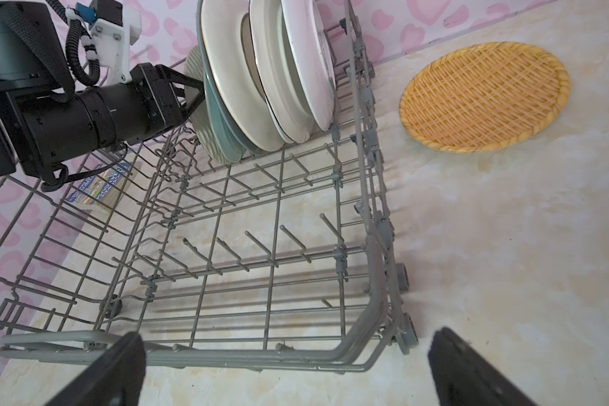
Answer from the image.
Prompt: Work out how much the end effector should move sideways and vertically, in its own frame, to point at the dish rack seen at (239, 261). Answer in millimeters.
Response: Shift 55 millimeters left and 169 millimeters down.

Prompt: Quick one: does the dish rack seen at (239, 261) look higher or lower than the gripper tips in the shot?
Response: In the shot, the dish rack seen at (239, 261) appears higher than the gripper tips.

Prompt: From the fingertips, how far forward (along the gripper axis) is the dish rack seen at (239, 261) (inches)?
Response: Estimated 9.1 inches.

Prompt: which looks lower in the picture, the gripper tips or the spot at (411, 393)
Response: In the picture, the spot at (411, 393) appears lower than the gripper tips.

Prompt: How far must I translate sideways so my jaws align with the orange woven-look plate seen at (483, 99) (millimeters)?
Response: Close to 260 millimeters right.

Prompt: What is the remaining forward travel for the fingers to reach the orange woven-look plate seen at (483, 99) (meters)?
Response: Roughly 0.316 meters ahead of the tips.

